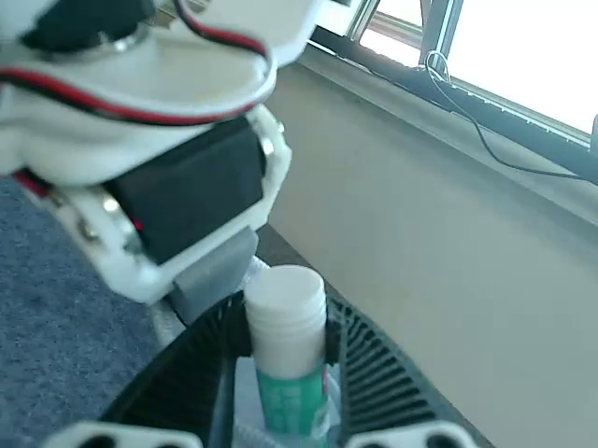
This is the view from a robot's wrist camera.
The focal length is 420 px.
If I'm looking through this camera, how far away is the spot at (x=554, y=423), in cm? It's roughly 40.6cm from the lens.
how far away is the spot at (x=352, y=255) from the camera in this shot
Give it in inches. The spot at (x=352, y=255) sits about 23.0in away.
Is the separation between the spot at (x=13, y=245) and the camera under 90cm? Yes.
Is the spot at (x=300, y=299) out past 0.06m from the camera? Yes.
